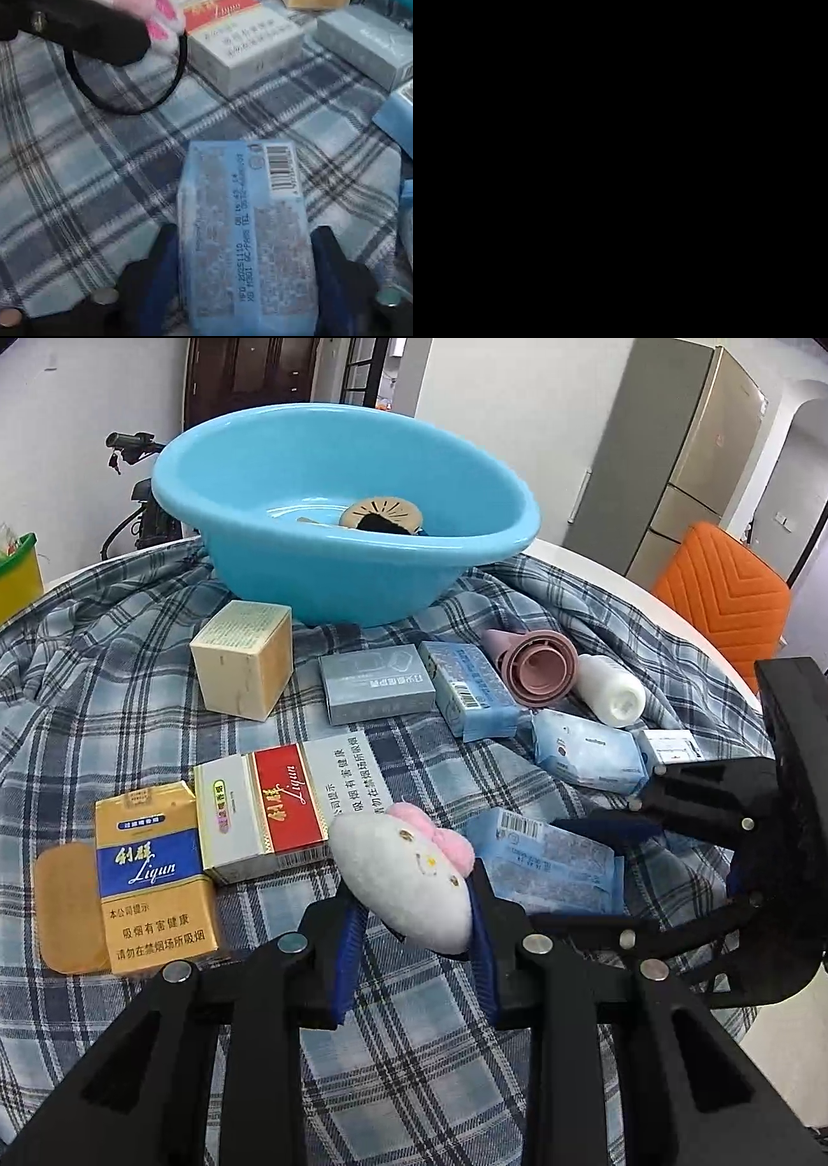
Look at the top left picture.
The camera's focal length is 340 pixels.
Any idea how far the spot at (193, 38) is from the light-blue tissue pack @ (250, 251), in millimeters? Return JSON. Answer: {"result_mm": 115}
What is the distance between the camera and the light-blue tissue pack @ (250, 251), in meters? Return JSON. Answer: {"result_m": 0.11}
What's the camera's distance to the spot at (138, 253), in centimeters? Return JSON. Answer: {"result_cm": 13}
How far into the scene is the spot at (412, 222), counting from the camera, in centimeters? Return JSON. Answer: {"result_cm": 11}
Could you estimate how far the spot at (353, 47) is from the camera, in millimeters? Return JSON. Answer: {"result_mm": 175}
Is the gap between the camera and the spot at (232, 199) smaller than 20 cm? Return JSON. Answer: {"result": true}
